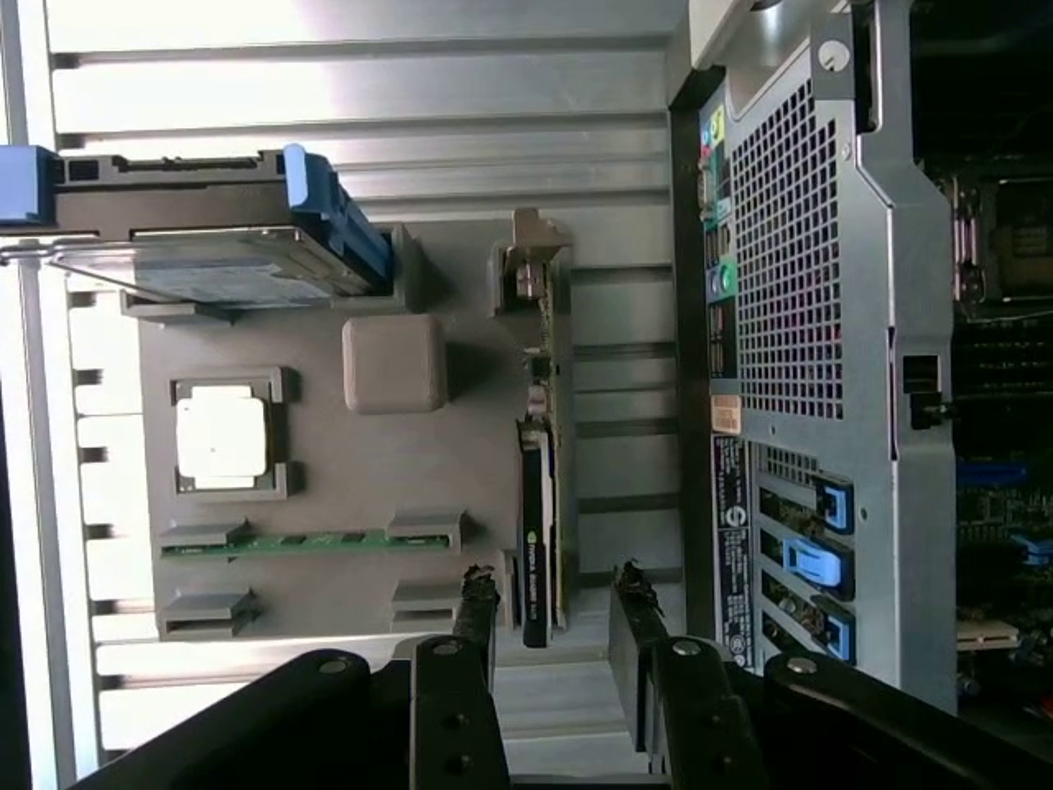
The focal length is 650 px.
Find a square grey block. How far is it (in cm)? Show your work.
Position in the image: (392, 353)
Edges: (345, 367), (445, 362)
Span in the image = √((445 − 345)² + (367 − 362)²) = 100 px
Physical span ≈ 2.9 cm
Distance = focal length × physical span / span in the image = 650 × 2.9 / 100 = 18.9 cm
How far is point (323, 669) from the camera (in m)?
0.096
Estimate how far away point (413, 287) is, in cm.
30.8
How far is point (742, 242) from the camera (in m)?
0.273
